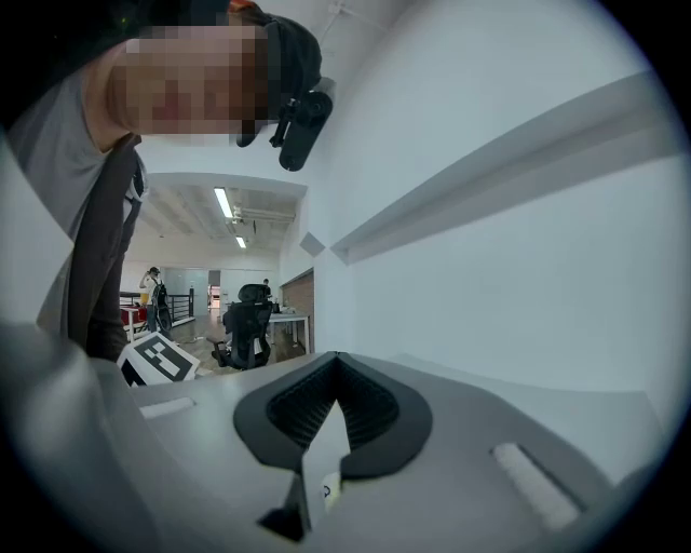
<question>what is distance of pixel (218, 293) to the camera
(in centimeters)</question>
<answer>around 524.2 centimeters</answer>
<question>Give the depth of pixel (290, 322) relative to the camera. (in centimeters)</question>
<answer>around 418.5 centimeters</answer>
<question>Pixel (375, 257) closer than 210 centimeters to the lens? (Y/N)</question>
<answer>Y</answer>
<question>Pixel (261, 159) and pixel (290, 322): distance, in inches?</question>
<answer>around 150.2 inches</answer>
